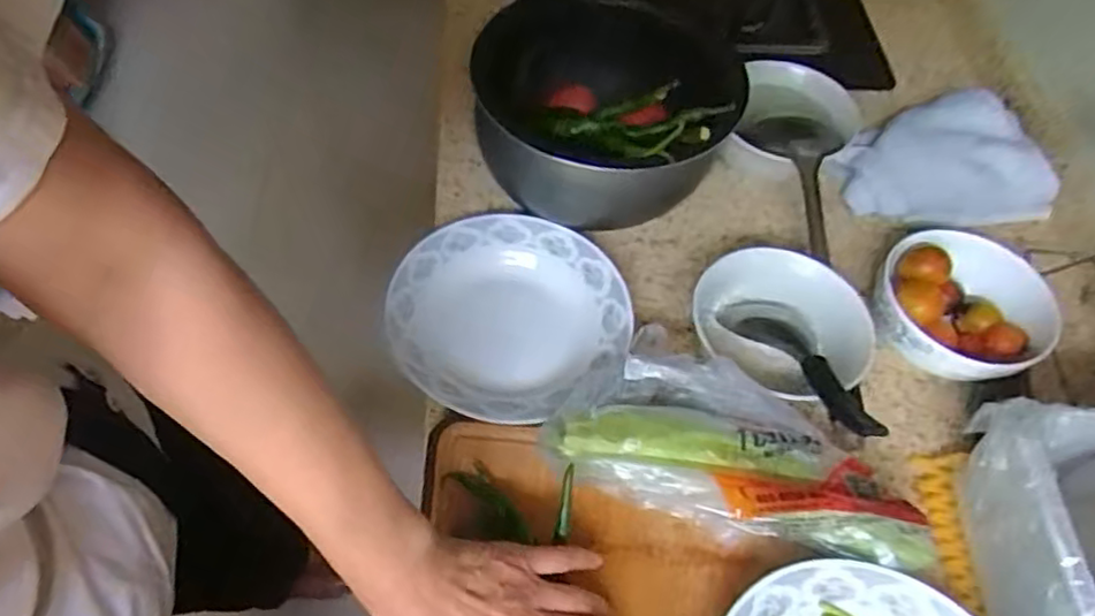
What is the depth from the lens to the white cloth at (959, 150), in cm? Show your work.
Opposite edges: (833, 166), (1053, 166)
True size across the view ≈ 20.1 cm
Apparent size = 1053 - 833 = 220 px
Focal length ≈ 720 px
Distance from the camera = focal length · true size / apparent size = 720 · 20.1 / 220 = 65.8 cm
